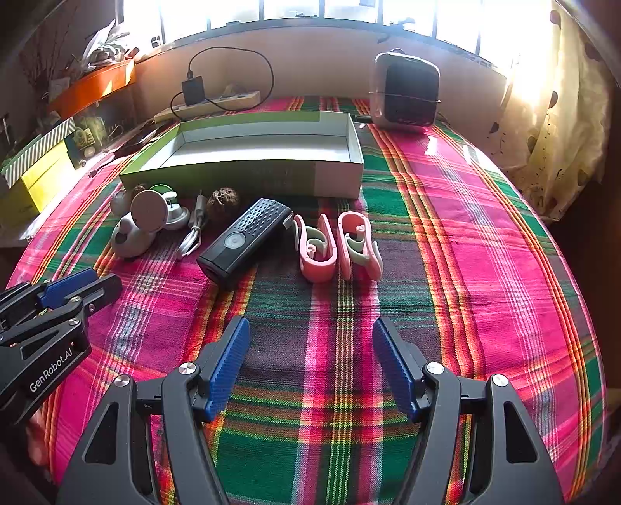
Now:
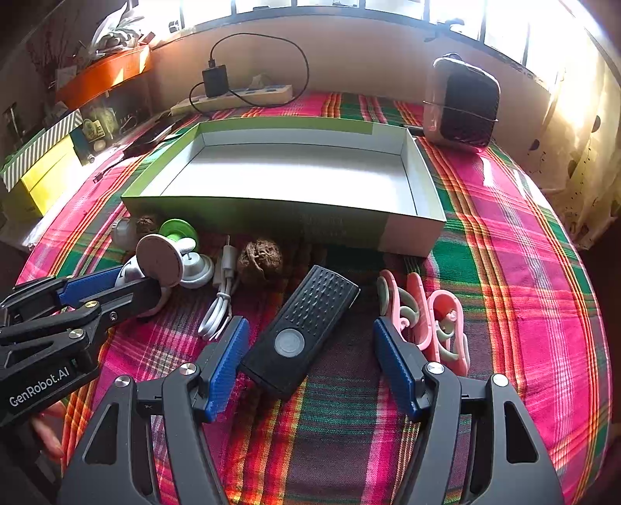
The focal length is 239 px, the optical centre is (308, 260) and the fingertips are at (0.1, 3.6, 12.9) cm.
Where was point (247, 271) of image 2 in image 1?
[213, 209]
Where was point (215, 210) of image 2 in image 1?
[192, 176]
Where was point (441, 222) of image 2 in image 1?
[359, 164]
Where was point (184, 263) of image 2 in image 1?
[168, 209]
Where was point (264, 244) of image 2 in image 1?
[225, 189]
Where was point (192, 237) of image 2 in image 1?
[174, 194]
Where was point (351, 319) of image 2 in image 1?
[290, 238]
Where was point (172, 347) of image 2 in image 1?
[154, 271]
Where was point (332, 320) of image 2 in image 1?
[267, 227]
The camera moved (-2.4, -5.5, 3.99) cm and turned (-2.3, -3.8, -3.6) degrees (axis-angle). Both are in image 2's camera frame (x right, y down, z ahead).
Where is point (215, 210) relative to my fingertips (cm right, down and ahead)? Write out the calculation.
Same point in image 1: (192, 176)
Lens distortion: too large to triangulate
Depth ~ 14.6 cm
Right of the camera ~ -6.1 cm
Down from the camera ~ -3.3 cm
Offset = (right, down, depth) - fingertips = (-6.1, -3.3, 14.6) - (0.1, 3.6, 12.9) = (-6.2, -6.9, 1.7) cm
Between the fingers? no
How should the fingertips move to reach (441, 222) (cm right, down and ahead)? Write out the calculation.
Same point in image 1: (359, 164)
Lens distortion: noticeable, but triangulation still works here
With the camera's turn undone = (359, 164) rotated by (2.3, 3.8, 3.6) degrees = (383, 155)
Shift in y = 155 - 222 = -67 px
Pixels from centre = 155 - 260 = -105 px
Depth = (focal length * move down - pixels from centre * move ahead) / shift = (239 * (-5.5) - (-105) * 3.99) / (-67) = (-1314.5 - (-418.95)) / (-67) = -895.55 / (-67) = 13.4 cm
Right of the camera ~ 8.5 cm
Down from the camera ~ -2.4 cm
Offset = (right, down, depth) - fingertips = (8.5, -2.4, 13.4) - (0.1, 3.6, 12.9) = (8.4, -6.0, 0.5) cm
Between the fingers? no
